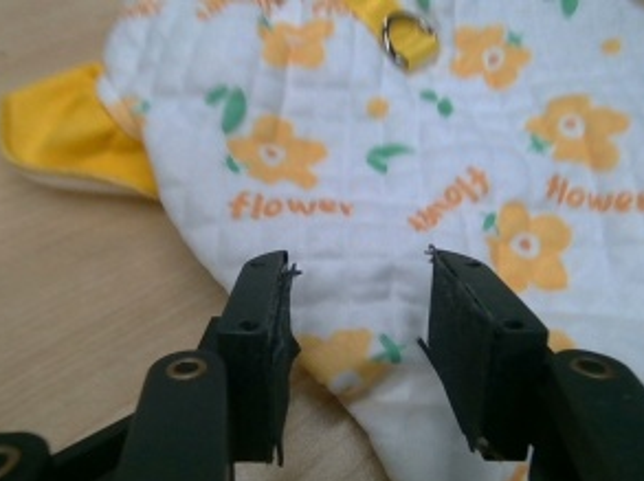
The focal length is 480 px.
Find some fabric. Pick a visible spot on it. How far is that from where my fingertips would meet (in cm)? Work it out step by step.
Where the fingertips would meet: at (353, 295), depth ~ 11.4 cm
Fabric: at (64, 139), depth ~ 15.0 cm
Ahead = object depth - fingertip depth = 15.0 - 11.4 = 3.6 cm
Right of the fingertips ~ -8.8 cm
Down from the fingertips ~ -4.7 cm
Straight-line distance = sqrt(ahead**2 + right**2 + down**2) = sqrt(3.6**2 + (-8.8)**2 + (-4.7)**2) = 10.6 cm
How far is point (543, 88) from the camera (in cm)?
16.4
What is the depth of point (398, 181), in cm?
13.9
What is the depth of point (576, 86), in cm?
16.2
